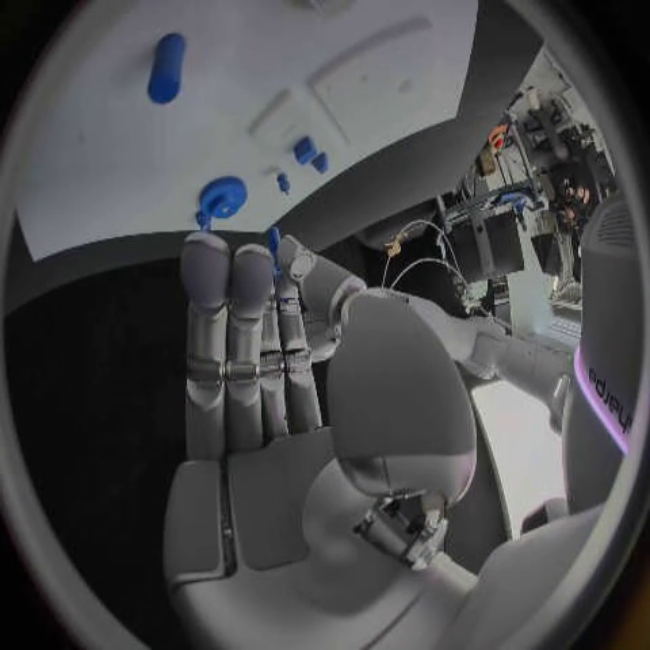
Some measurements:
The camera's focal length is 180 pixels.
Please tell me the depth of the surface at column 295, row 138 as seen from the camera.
Around 156 millimeters.
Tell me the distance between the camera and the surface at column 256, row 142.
143 millimeters, roughly.
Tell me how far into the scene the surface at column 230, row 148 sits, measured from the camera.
Maybe 134 millimeters.
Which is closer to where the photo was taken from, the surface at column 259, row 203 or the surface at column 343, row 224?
That would be the surface at column 259, row 203.
